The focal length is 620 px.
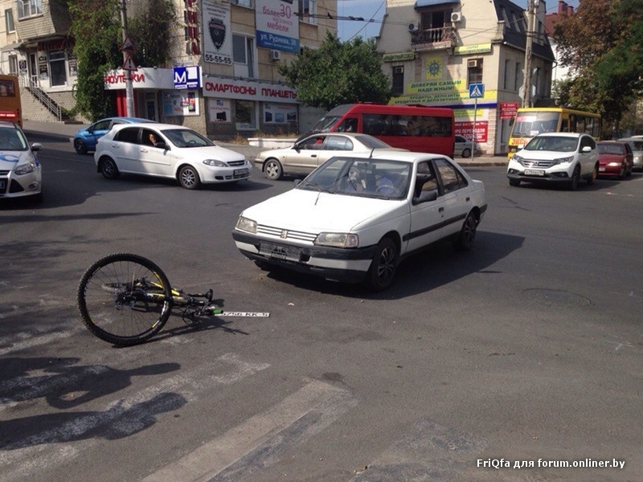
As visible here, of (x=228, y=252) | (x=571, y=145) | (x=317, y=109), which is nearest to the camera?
(x=228, y=252)

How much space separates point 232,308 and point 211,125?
26.1 meters

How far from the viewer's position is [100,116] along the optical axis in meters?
32.5

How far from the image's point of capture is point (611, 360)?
5.31 metres

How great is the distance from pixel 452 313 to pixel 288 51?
32.4 m

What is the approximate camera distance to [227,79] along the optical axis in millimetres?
31688

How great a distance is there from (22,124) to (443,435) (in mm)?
31057

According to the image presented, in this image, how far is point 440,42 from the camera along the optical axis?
4053 cm

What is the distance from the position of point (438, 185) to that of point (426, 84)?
35538mm

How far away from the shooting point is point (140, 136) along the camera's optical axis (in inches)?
617

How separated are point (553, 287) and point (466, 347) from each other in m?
2.58

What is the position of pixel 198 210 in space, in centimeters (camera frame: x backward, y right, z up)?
(-1234, -245, 61)

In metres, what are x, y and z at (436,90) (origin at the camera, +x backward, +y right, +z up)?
(-41.88, 7.70, 10.14)

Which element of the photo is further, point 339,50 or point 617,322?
point 339,50

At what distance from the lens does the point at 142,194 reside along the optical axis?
1391 centimetres

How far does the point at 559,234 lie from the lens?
36.4ft

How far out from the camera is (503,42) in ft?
126

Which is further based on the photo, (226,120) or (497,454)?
(226,120)

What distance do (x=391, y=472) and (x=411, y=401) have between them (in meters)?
0.95

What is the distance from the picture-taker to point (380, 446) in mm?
3855

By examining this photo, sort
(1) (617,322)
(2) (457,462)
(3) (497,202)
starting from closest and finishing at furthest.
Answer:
1. (2) (457,462)
2. (1) (617,322)
3. (3) (497,202)

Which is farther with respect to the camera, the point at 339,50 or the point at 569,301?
the point at 339,50

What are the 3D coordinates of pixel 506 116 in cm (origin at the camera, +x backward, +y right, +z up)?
(-3497, 1041, 702)
